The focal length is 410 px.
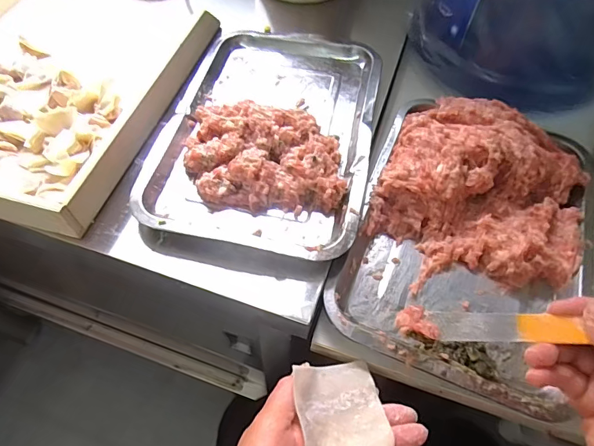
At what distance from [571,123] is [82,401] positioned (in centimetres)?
110.0

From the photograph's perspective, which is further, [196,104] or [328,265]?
[196,104]

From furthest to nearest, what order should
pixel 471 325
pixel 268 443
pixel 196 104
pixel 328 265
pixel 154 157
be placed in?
pixel 196 104 > pixel 154 157 > pixel 328 265 > pixel 471 325 > pixel 268 443

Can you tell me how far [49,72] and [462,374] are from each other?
0.50 metres

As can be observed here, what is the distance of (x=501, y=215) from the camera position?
1.303 ft

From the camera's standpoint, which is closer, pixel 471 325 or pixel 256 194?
pixel 471 325

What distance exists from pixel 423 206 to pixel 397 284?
0.08 metres

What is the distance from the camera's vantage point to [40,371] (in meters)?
0.98

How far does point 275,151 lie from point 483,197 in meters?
0.21

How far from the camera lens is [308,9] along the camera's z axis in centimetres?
59.8

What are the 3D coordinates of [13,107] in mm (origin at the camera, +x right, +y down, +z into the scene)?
(-294, -120, 417)

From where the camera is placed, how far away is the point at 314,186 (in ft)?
1.22

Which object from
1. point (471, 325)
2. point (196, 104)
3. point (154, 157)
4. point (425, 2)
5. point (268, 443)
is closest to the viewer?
point (268, 443)

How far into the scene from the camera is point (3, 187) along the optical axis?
1.151 feet

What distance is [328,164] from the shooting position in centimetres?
37.6

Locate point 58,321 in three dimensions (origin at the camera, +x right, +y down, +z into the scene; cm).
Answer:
(-54.9, 22.6, 92.7)

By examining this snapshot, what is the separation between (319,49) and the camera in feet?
1.62

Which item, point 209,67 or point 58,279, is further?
point 58,279

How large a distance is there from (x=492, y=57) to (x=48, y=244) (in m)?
1.03

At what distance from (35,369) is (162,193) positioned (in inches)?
34.63

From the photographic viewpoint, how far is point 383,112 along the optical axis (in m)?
0.50

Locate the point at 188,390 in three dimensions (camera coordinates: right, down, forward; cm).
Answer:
(-25.8, 39.9, 97.1)

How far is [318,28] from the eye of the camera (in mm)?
618
